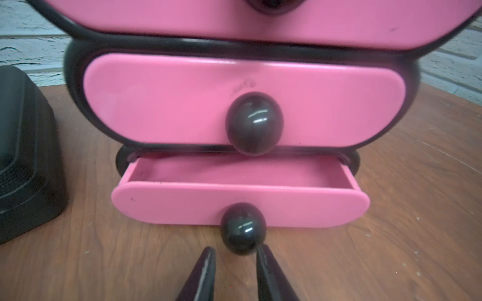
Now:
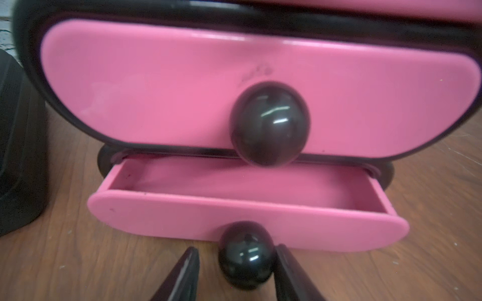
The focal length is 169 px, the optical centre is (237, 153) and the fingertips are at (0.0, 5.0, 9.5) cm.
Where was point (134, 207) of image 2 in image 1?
[149, 195]
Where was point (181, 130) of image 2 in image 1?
[187, 131]
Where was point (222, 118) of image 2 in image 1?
[220, 121]
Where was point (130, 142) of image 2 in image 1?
[145, 142]
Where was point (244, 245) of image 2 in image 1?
[241, 220]
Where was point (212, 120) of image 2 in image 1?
[211, 122]
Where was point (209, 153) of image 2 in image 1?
[210, 149]
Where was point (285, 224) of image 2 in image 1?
[273, 204]
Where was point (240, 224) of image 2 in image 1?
[237, 205]
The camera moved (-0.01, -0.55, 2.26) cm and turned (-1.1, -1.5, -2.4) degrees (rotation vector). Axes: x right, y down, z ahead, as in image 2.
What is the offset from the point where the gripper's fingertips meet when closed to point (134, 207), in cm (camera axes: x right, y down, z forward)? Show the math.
Match in image 1: (149, 195)
Lens distortion: small, but non-square pixels can throw off triangulation
Depth by eye ≈ 9.2 cm
Right of the camera ≈ -5.7 cm
Down from the camera ≈ 2.7 cm
From the fingertips = (right, down, depth) − fingertips = (-5.7, 2.7, 9.2) − (0.0, 5.0, 9.5) = (-5.7, -2.3, -0.3) cm
Would closing now pinch that exact spot? no
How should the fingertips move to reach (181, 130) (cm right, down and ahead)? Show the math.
Match in image 1: (187, 131)
Lens distortion: small, but non-square pixels can throw off triangulation
Depth by eye ≈ 8.1 cm
Right of the camera = (x − centre x) × depth ÷ focal length = (181 − 237) × 8.1 ÷ 169 = -2.7 cm
Down from the camera = (y − centre y) × depth ÷ focal length = (130 − 153) × 8.1 ÷ 169 = -1.1 cm
From the fingertips = (right, down, depth) − fingertips = (-2.7, -1.1, 8.1) − (0.0, 5.0, 9.5) = (-2.7, -6.1, -1.4) cm
Would closing now pinch that exact spot? no
